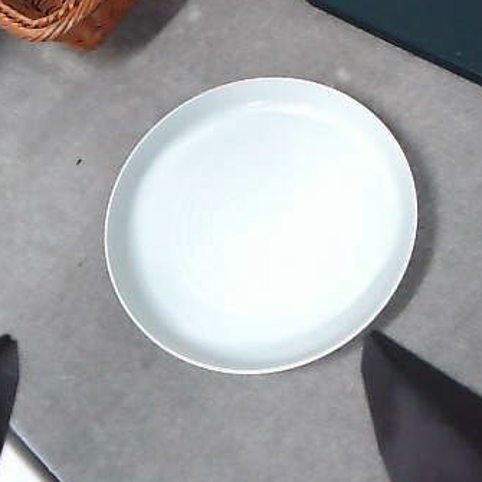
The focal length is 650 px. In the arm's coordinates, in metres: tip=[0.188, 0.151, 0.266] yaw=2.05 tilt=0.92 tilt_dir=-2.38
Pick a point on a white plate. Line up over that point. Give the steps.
White plate: at (259, 222)
Spot straight below the gripper: (353, 478)
Gap right in the image ≈ -0.038 m
Gap up in the image ≈ 0.141 m
Image right, in the arm's axes = (cos(yaw), sin(yaw)) = (cos(2.05), sin(2.05)) = (-0.461, 0.887)
Image up, in the arm's axes = (-sin(yaw), cos(yaw)) = (-0.887, -0.461)
Move = gap right × image right + gap up × image up = -0.038 × (-0.461, 0.887) + 0.141 × (-0.887, -0.461) = (-0.108, -0.099) m
Goal = tip + move = (0.188, 0.151) + (-0.108, -0.099) = (0.080, 0.052) m
Distance to move = √((-0.108)² + (-0.099)²) = 0.147 m
Lined up to begin with (within 0.02 m)? 0.147 ≥ 0.02, so no
